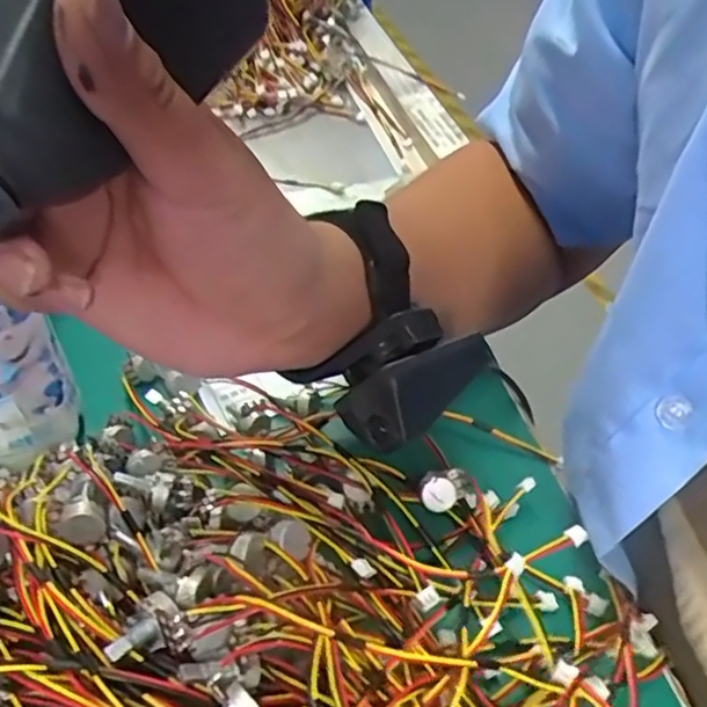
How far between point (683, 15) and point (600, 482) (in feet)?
0.534

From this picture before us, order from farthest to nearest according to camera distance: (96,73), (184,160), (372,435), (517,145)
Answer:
(517,145) > (372,435) > (184,160) > (96,73)

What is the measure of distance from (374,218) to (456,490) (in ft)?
0.414

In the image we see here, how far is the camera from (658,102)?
260mm

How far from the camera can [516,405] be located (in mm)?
382

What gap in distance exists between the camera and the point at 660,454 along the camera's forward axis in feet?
0.798

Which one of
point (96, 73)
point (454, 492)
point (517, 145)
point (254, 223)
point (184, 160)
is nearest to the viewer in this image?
point (96, 73)

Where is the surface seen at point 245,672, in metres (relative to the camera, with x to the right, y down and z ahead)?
(-0.035, 0.102, 0.232)

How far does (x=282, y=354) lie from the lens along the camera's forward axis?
0.263m

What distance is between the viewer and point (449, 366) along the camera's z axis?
287 millimetres

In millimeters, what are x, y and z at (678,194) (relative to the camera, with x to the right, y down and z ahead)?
(101, -50, 225)

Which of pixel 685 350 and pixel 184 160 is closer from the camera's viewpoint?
pixel 184 160

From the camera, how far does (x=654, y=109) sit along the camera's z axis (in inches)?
10.41

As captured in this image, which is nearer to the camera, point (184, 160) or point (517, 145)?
point (184, 160)

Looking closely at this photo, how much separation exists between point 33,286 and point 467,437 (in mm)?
226

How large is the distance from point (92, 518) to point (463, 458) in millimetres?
178

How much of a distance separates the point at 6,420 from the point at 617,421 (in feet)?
0.855

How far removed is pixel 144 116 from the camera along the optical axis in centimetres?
17.8

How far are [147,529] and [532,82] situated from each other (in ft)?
0.887

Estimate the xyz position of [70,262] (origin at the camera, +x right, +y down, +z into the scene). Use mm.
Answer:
(-93, -30, 236)

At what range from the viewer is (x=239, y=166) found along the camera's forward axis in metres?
0.210

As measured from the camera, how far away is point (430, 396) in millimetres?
278

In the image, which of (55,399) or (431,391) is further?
(55,399)
